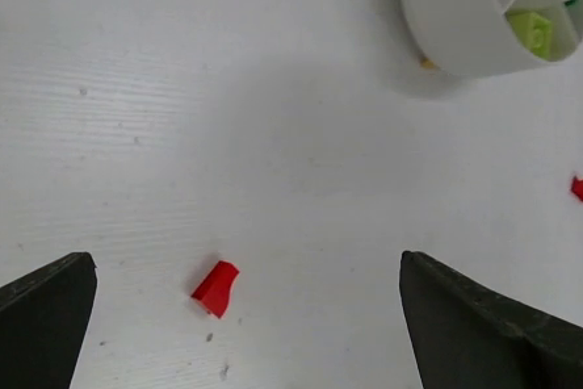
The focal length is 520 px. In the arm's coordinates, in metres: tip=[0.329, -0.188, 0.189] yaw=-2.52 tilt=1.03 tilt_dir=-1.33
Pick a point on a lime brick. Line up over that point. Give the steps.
Lime brick: at (536, 30)
Where the gripper would land: (93, 243)
Offset right in the image ≈ 0.310 m
Offset up in the image ≈ 0.158 m
Image right, in the arm's axes = (cos(yaw), sin(yaw)) = (cos(-2.52), sin(-2.52)) = (-0.813, -0.582)
Image up, in the arm's axes = (-sin(yaw), cos(yaw)) = (0.582, -0.813)
Move = offset right * image right + offset up * image up = 0.310 * (-0.813, -0.582) + 0.158 * (0.582, -0.813) = (-0.160, -0.309) m
New position = tip + move = (0.329, -0.188) + (-0.160, -0.309) = (0.169, -0.497) m
Distance to move = sqrt((-0.160)^2 + (-0.309)^2) = 0.348 m
Lined up already (within 0.02 m)? 0.348 >= 0.02, so no
